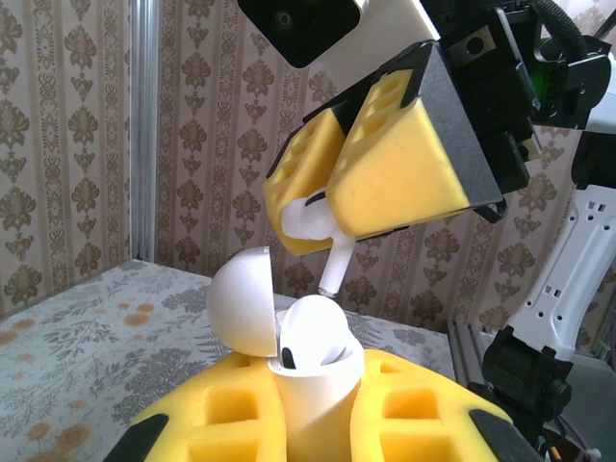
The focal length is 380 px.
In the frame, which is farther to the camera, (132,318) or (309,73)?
(309,73)

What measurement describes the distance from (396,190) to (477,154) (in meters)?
0.036

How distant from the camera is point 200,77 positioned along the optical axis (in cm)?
78.9

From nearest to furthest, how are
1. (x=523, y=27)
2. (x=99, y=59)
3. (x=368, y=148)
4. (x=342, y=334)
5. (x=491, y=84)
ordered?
(x=342, y=334) → (x=368, y=148) → (x=491, y=84) → (x=523, y=27) → (x=99, y=59)

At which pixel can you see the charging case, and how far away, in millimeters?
(317, 398), 71 millimeters

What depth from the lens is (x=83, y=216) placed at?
0.747 meters

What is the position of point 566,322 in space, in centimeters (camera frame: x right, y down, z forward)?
(27.9, 10.0, 40.6)

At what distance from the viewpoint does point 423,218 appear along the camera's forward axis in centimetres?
10.4

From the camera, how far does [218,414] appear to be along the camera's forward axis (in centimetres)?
6.9

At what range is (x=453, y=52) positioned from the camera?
0.479ft

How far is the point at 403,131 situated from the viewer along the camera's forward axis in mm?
99

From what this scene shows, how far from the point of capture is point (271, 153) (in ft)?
2.601

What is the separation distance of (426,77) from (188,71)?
0.802m

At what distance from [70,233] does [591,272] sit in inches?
32.93

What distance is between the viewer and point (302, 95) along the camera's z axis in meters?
0.748

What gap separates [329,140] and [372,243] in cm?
65.2

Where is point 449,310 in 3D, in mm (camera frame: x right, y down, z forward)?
(287, 164, 778)

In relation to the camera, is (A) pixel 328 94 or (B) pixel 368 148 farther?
(A) pixel 328 94
